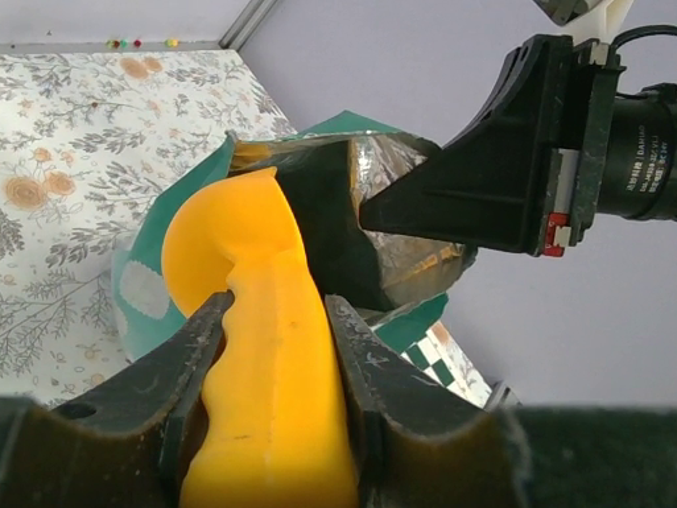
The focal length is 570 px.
Operator: Which has the larger depth value, point (379, 199) or point (264, 462)?
1) point (264, 462)
2) point (379, 199)
Robot: 2
Operator: What's the distance from my viewpoint to point (273, 310)?
1) 12 cm
2) 25 cm
Robot: 1
Operator: Next, the distance between point (413, 255) and point (37, 383).
1) 64 cm
2) 34 cm
Robot: 2
Operator: Can you tell how much farther the camera is from point (413, 255) than from point (351, 458)?
1) 22 cm
2) 4 cm
3) 7 cm
4) 12 cm
Robot: 1
Operator: how far is it point (264, 462) to point (164, 94)
1) 77 cm
2) 17 cm
3) 36 cm
4) 8 cm
Robot: 1
Operator: Give me the range from the camera to point (37, 383).
1) 44 cm
2) 26 cm
Robot: 1
Operator: How distant is point (273, 310) from point (379, 199)?
1) 31 cm
2) 17 cm
3) 55 cm
4) 10 cm
Robot: 2
Operator: Along the viewing direction, how far away is point (164, 94)?
1) 76 cm
2) 23 cm
3) 139 cm
4) 42 cm
Robot: 1
